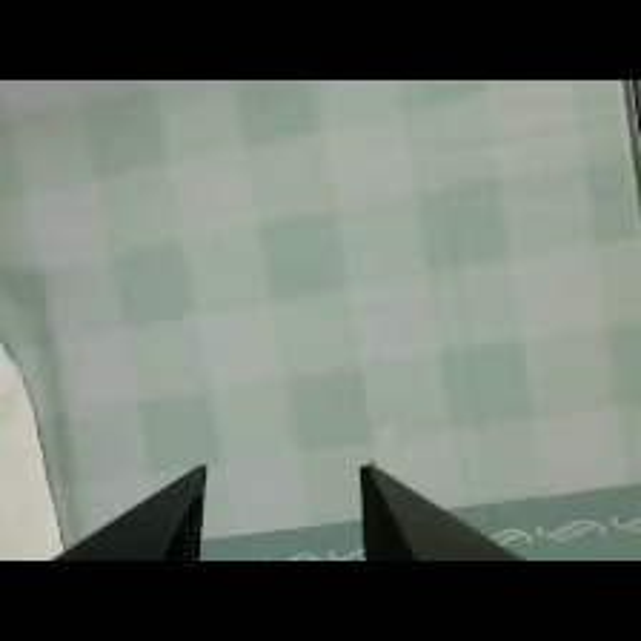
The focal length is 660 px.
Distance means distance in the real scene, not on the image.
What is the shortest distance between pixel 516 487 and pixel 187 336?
0.18 meters

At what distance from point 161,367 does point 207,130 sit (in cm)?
12.4

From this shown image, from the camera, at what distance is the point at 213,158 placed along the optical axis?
332 millimetres

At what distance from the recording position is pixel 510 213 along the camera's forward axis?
0.32 m

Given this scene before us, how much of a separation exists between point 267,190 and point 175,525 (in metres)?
0.22

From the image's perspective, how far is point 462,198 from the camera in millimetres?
324

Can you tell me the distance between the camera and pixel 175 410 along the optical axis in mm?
347

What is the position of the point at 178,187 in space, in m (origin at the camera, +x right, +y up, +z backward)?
(-0.051, 0.086, -0.335)

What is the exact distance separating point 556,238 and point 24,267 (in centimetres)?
27.2

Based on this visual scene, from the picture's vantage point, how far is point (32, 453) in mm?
360

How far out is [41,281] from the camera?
1.141 feet

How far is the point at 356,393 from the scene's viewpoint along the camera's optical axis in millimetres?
336

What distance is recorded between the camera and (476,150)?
0.32 meters

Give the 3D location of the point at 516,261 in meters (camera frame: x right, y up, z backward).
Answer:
(0.118, 0.047, -0.324)

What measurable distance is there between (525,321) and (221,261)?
0.15 metres

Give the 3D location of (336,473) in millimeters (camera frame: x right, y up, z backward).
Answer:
(30, -61, -341)

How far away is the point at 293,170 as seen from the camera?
32.8cm

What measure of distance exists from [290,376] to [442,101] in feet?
0.51
